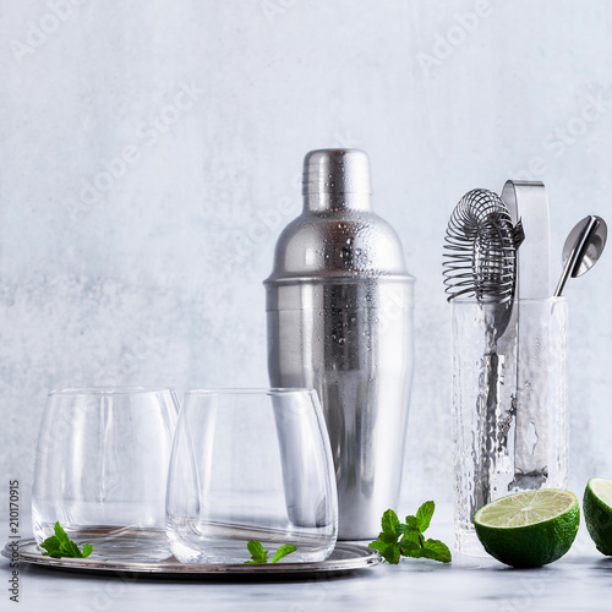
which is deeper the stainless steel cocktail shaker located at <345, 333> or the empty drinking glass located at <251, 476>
The stainless steel cocktail shaker
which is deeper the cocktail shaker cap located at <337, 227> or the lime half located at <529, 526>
The cocktail shaker cap
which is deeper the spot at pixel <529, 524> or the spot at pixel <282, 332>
The spot at pixel <282, 332>
